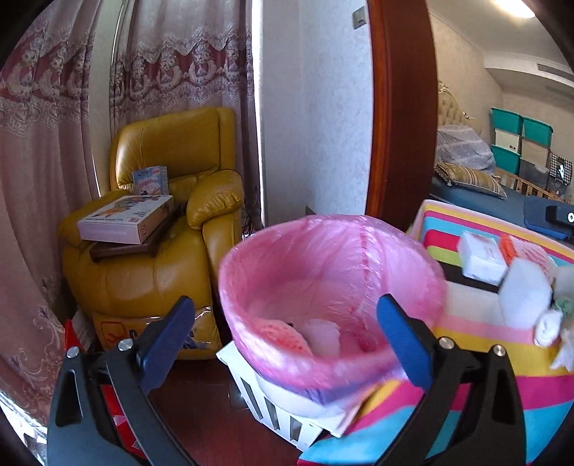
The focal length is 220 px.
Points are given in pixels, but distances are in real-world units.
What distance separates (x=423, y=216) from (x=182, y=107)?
5.185 feet

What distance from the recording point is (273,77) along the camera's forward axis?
1122 millimetres

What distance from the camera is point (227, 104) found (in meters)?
1.292

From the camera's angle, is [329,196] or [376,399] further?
[329,196]

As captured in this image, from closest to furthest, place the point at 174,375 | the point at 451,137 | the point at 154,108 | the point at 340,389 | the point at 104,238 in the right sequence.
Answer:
1. the point at 340,389
2. the point at 104,238
3. the point at 174,375
4. the point at 154,108
5. the point at 451,137

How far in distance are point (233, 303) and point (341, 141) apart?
0.860m

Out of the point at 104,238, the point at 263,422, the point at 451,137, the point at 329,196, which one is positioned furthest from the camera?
the point at 451,137

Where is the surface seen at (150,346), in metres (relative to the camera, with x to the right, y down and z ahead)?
(-0.051, 0.041, 0.063)

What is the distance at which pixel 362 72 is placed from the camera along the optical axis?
22.91 inches

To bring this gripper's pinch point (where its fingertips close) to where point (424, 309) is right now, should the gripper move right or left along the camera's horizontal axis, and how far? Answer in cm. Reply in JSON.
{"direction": "right", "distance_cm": 13.2}

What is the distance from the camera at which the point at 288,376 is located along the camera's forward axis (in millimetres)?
135

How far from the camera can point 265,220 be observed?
5.176 ft

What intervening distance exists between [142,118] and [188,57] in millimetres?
551

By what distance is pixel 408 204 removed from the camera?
0.704m

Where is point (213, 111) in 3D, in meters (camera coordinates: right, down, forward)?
(-0.449, -0.764, 1.156)

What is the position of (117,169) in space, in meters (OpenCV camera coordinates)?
(-1.035, -0.405, 1.026)

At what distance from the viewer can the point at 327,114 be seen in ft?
3.078

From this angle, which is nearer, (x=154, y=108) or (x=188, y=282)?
(x=188, y=282)

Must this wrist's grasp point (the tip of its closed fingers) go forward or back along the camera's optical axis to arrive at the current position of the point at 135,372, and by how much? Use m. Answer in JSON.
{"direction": "back", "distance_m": 0.077}

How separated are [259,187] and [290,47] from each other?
1.029 m

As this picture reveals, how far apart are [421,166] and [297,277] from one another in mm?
629

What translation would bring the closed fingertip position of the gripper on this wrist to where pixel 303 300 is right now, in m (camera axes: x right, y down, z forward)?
(0.028, 0.070, 0.218)

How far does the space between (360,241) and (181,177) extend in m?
1.131

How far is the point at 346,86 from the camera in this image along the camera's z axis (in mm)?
711

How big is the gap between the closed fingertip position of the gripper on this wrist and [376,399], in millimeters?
136

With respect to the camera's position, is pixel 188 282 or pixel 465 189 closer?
pixel 188 282

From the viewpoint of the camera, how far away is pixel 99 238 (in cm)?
57.9
